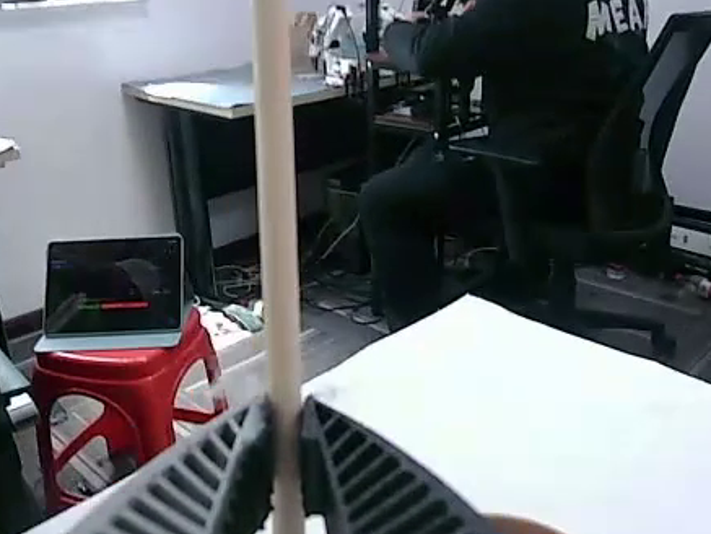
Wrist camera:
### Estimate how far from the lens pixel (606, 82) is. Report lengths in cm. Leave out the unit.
138

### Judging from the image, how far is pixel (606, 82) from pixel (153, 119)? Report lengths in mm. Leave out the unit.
1320

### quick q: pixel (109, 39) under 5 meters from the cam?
Yes.

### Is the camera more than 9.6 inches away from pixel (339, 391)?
Yes.

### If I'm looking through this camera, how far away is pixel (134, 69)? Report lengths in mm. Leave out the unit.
2079

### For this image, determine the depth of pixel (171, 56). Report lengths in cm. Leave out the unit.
215

